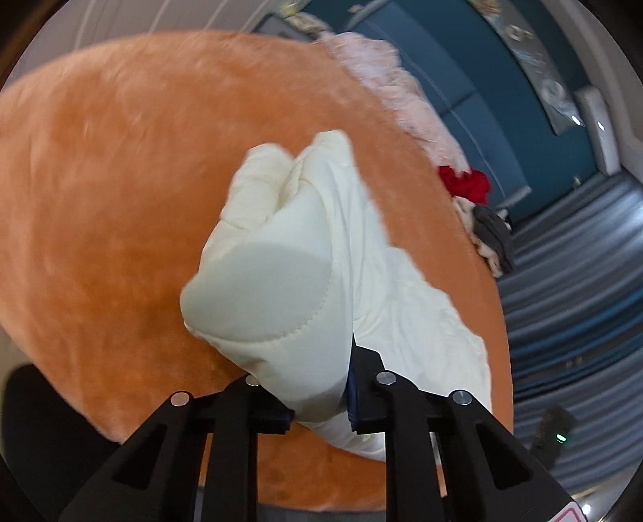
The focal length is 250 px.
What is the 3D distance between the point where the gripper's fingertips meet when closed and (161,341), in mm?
113

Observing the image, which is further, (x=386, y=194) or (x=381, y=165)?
(x=381, y=165)

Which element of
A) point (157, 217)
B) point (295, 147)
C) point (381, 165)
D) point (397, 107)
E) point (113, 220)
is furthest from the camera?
point (397, 107)

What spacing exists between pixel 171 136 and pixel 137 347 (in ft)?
0.704

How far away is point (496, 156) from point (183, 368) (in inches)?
83.64

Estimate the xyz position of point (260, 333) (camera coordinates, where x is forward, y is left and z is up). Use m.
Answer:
(0.074, 0.020, -0.020)

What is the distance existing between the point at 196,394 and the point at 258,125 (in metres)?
0.346

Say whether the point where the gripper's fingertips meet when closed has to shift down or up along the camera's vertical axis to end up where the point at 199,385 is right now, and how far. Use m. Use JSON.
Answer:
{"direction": "down", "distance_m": 0.047}

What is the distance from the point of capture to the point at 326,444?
19.5cm

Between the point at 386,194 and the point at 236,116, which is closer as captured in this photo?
the point at 236,116

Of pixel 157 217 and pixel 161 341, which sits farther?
pixel 157 217

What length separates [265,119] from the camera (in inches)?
13.15

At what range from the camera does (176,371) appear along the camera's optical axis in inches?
5.48

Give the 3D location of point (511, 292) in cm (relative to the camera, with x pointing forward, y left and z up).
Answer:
(154.3, -148.0, -18.1)

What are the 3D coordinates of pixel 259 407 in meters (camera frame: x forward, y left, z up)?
(0.069, 0.020, -0.044)

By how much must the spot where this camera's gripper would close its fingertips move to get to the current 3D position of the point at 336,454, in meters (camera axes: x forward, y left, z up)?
(0.066, -0.013, -0.149)

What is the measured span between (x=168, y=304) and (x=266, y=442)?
133 millimetres

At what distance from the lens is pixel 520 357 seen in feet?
3.914

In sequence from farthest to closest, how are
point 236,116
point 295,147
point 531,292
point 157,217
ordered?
point 531,292, point 295,147, point 236,116, point 157,217

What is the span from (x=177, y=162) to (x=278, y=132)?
0.640ft

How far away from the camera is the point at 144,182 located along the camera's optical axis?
0.554 feet

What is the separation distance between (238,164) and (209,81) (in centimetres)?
19.1

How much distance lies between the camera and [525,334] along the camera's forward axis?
4.116ft

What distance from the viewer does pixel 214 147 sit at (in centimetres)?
24.2

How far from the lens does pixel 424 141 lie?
1.154 metres

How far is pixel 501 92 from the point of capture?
110.7 cm

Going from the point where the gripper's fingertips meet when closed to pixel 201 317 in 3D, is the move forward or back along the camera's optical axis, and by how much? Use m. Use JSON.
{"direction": "back", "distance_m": 0.057}
